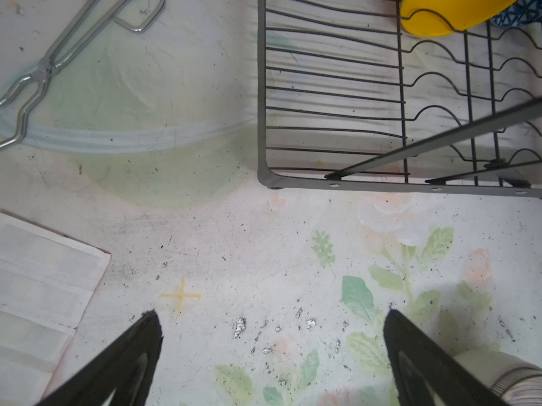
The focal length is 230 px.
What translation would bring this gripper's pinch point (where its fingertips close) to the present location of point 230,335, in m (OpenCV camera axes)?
(-0.038, 0.065, 0.117)

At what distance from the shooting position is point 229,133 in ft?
0.724

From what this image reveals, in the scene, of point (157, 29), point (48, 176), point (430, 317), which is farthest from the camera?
point (430, 317)

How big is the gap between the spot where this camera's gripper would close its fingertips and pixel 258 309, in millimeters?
132

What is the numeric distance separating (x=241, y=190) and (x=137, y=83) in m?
0.130

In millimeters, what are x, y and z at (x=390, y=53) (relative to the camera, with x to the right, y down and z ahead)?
(139, -162, 257)

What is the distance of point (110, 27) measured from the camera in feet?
0.669

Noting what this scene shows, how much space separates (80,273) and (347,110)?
0.937 ft

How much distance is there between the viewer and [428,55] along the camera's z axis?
26.5 cm

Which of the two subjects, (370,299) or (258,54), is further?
(370,299)

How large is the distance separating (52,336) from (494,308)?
44.8cm

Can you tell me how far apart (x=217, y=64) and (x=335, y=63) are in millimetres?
125

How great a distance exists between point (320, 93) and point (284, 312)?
0.694ft

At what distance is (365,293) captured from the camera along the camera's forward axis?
0.790ft

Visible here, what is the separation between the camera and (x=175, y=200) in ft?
0.684

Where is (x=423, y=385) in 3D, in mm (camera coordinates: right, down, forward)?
(54, 60, 82)

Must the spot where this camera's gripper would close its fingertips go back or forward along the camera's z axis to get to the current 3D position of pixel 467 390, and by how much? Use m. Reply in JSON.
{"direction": "back", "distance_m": 0.035}

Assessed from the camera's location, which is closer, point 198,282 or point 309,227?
point 198,282

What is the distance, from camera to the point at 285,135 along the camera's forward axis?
9.06 inches

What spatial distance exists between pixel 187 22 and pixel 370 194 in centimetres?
24.6

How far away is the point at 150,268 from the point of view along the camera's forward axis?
202 mm

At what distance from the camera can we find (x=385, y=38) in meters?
0.256

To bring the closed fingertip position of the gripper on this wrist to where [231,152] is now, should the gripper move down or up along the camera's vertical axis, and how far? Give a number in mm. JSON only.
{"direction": "up", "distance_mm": 94}

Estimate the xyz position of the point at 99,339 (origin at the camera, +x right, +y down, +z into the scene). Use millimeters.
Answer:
(-141, 104, 193)

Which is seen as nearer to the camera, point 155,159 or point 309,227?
point 155,159

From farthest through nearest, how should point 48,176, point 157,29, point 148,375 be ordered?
point 157,29, point 48,176, point 148,375

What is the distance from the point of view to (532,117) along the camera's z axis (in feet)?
0.209
